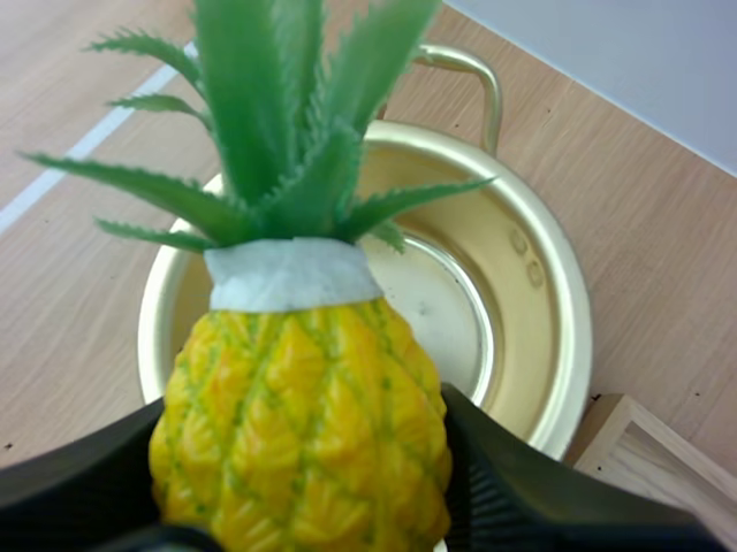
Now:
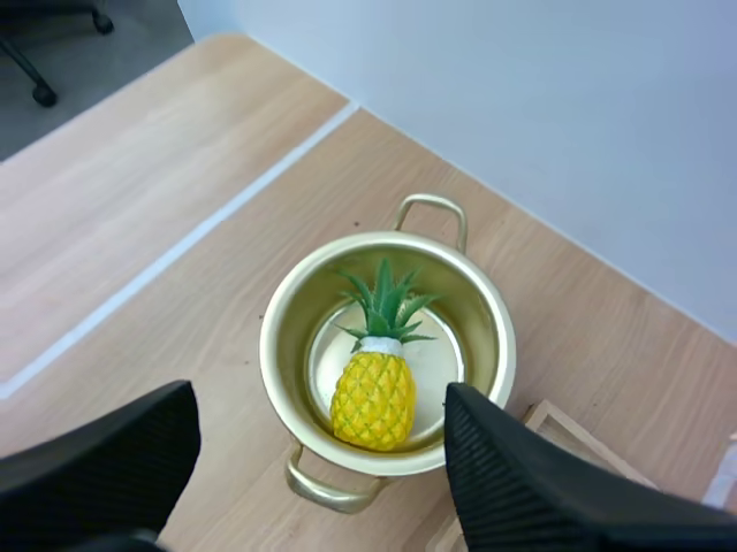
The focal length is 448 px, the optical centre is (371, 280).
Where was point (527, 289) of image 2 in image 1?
[590, 211]
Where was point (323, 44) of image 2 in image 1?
out of view
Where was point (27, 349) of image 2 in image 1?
out of view
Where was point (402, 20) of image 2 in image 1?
out of view
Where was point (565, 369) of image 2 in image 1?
[650, 338]
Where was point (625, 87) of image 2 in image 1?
out of view
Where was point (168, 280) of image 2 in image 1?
[45, 215]
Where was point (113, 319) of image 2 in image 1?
out of view
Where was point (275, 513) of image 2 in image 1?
out of view
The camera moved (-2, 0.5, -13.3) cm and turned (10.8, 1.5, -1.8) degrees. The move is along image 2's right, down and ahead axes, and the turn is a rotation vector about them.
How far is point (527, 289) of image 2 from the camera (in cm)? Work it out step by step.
Match in image 1: (590, 211)
Lens distortion: small
Without the rotation = (590, 211) rotated by (-10.8, -1.5, 1.8) degrees = (574, 303)
Parallax in x = 574 - 527 = 47 px
Pixels from centre = 574 - 371 = 203 px
Depth = (focal length * move right - pixels from centre * move ahead) / parallax = (448 * (-2) - 203 * (-13.3)) / 47 = (-896 - (-2699.9)) / 47 = 1803.9 / 47 = 38.4 cm
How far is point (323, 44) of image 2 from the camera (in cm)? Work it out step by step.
Match in image 1: out of view, so can't triangulate
Depth by eye ≈ 45.8 cm
